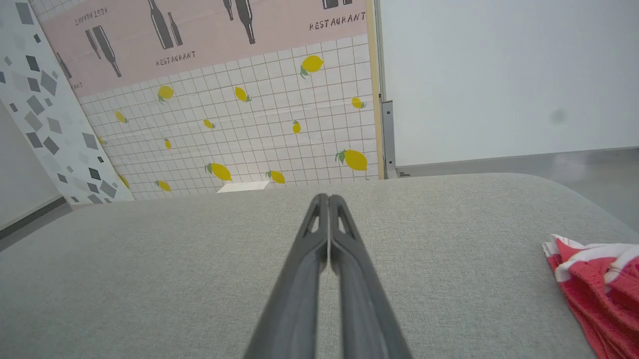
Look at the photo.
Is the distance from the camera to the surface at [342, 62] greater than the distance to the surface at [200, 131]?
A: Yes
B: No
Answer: B
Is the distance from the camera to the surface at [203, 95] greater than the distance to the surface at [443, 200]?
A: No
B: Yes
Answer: B
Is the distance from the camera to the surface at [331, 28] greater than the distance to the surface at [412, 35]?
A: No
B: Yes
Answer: A
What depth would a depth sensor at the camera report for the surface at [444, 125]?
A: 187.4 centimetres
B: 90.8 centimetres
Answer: B
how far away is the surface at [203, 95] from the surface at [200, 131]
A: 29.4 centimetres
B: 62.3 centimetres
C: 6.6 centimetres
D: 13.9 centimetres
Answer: D
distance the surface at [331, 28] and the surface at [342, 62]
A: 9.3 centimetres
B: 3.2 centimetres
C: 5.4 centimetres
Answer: A
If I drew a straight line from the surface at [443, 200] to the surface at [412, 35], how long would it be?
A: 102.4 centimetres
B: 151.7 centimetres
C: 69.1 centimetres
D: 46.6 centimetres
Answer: C
